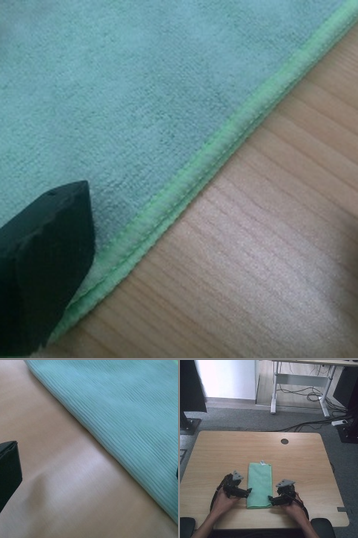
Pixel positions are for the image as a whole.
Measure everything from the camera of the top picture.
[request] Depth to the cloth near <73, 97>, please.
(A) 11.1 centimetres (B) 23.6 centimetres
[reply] A
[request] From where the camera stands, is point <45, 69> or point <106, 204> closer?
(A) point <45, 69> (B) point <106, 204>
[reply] B
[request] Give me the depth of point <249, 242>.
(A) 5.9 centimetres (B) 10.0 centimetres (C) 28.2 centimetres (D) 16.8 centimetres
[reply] B
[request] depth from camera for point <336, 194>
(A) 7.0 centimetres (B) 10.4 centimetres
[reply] B
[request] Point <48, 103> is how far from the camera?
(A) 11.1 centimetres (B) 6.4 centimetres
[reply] A
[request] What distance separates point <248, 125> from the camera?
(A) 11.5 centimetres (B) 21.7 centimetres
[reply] A
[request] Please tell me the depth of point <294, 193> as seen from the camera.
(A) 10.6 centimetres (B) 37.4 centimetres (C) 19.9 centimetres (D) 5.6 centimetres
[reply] A
